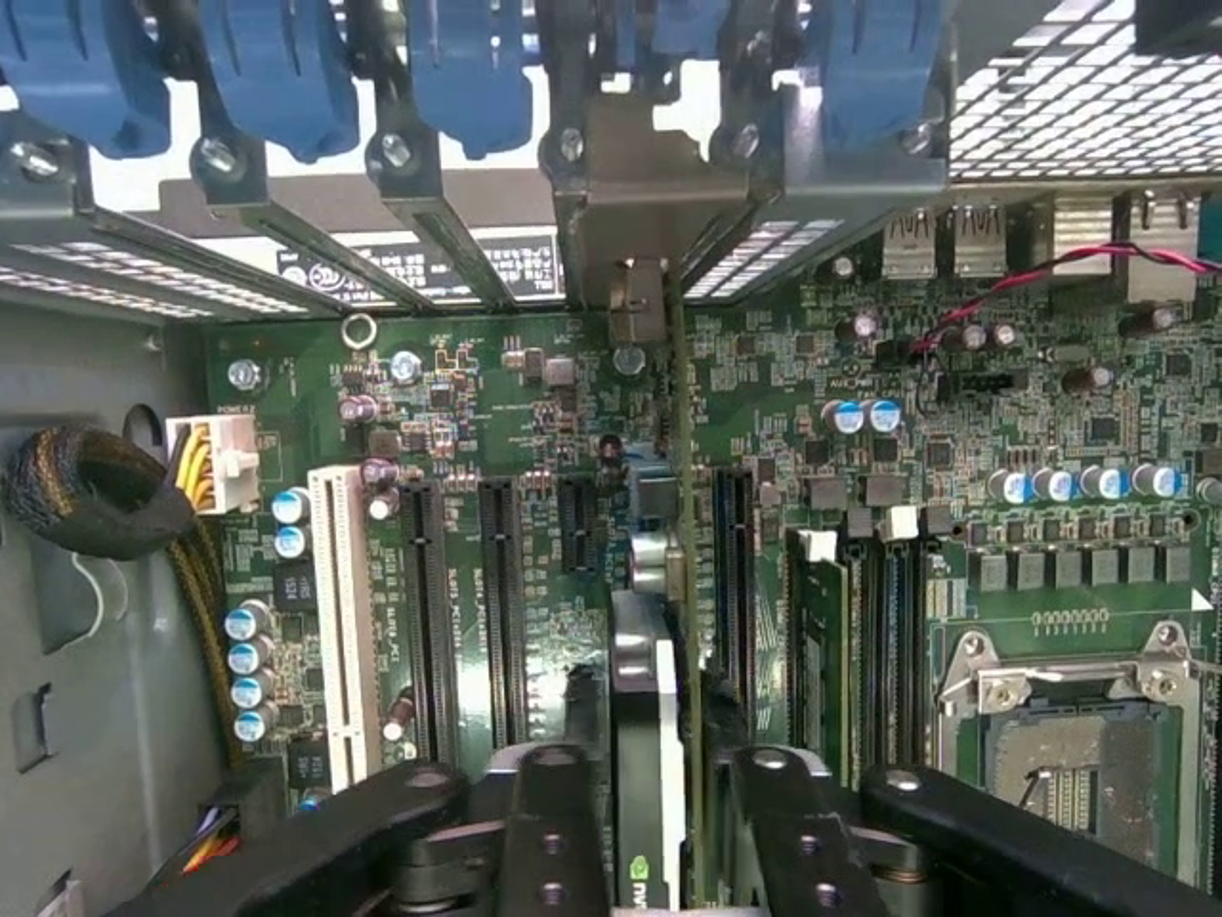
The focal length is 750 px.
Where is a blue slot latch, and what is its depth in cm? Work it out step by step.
Location: (468, 79)
Edges: (412, 82), (523, 74)
Span in pixels = √((523 − 412)² + (82 − 74)²) = 111 px
Physical span ≈ 1.1 cm
Distance = focal length × physical span ÷ span in pixels = 750 × 1.1 ÷ 111 = 7.4 cm
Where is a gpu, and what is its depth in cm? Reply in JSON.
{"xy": [650, 747], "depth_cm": 12.8}
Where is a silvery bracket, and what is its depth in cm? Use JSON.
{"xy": [634, 213], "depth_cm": 9.4}
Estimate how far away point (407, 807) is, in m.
0.09
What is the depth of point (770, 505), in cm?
20.1
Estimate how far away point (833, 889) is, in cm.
7.5
